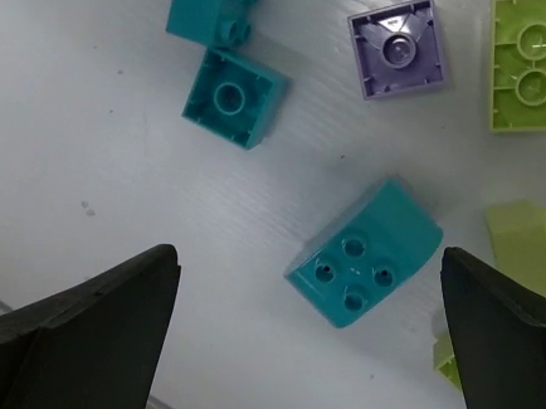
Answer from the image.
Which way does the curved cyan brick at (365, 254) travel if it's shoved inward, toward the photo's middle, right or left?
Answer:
left
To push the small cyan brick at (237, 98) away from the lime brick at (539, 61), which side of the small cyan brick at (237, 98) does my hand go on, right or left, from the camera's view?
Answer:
right
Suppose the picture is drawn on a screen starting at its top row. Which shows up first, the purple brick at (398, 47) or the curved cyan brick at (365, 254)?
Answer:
the purple brick
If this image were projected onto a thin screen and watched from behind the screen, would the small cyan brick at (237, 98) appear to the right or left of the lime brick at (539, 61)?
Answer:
right
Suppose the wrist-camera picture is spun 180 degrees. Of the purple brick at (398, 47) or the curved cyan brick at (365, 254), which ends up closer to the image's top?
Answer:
the curved cyan brick
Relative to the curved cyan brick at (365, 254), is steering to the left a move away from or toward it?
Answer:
away from
